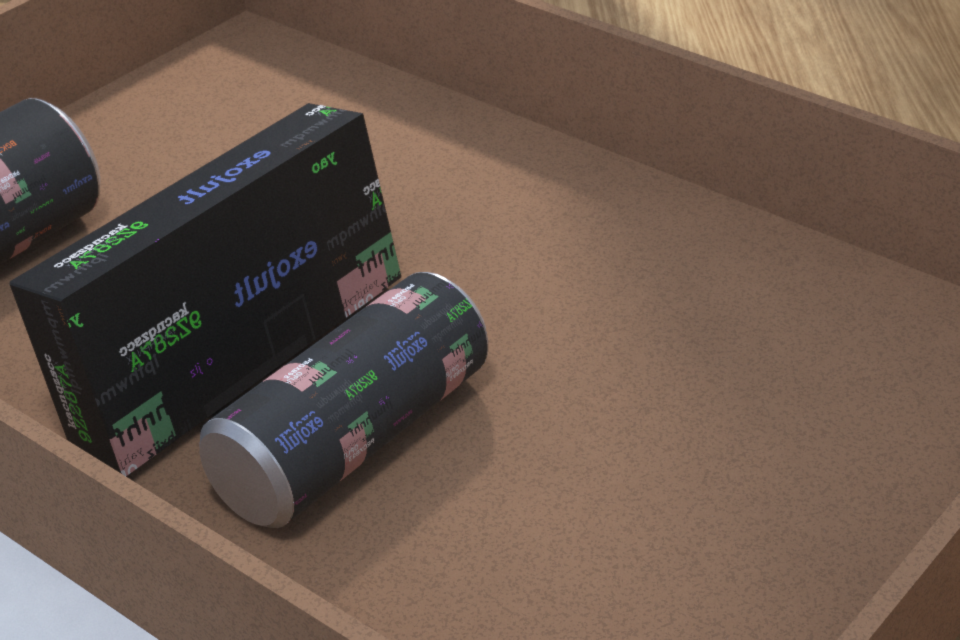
Operator: Find the distance between point <489, 625> and the camera.
1) 0.410 m
2) 1.064 m
3) 0.661 m
Robot: 3
Operator: Which has the lower depth value, point <0, 0> or the box at <209, 284>?
1) point <0, 0>
2) the box at <209, 284>
Robot: 2
Operator: What's the z-distance of point <267, 49> from the camera?
1) 2.076 m
2) 1.035 m
Robot: 2
